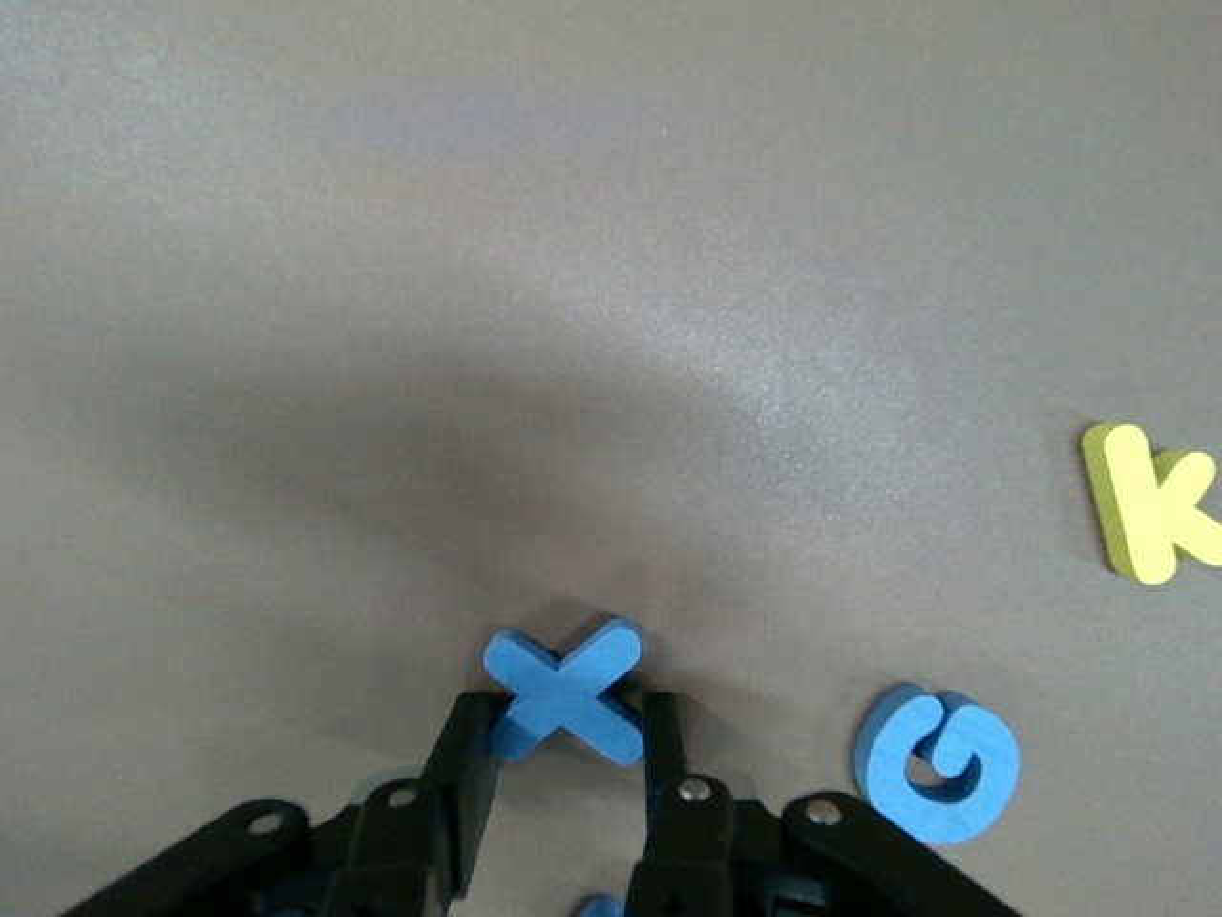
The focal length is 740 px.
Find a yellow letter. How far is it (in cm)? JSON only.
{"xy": [1148, 495], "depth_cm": 14.6}
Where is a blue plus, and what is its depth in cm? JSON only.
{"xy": [562, 692], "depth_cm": 14.5}
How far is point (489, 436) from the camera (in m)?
0.150
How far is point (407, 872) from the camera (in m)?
0.091
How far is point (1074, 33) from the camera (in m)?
0.146
